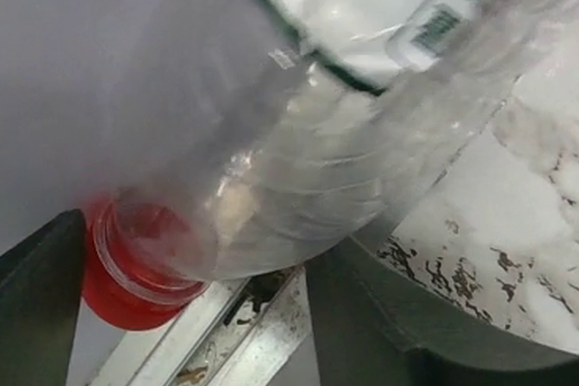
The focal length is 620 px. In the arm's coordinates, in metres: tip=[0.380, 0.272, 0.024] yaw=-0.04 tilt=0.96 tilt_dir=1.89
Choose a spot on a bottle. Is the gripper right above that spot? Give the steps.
Bottle: pixel (349, 33)
Spot straight below the gripper: (195, 228)
Error right in the image ≈ 0.049 m
Error up in the image ≈ 0.037 m
Image right, in the arm's axes = (cos(yaw), sin(yaw)) = (cos(-0.04), sin(-0.04)) = (0.999, -0.040)
Image up, in the arm's axes = (-sin(yaw), cos(yaw)) = (0.040, 0.999)
Move = error right · image right + error up · image up = 0.049 · (0.999, -0.040) + 0.037 · (0.040, 0.999) = (0.050, 0.035) m
Goal = tip + move = (0.380, 0.272) + (0.050, 0.035) = (0.430, 0.307) m
Distance to move = √(0.050² + 0.035²) = 0.061 m
Lined up (within 0.02 m)? 0.061 ≥ 0.02, so no
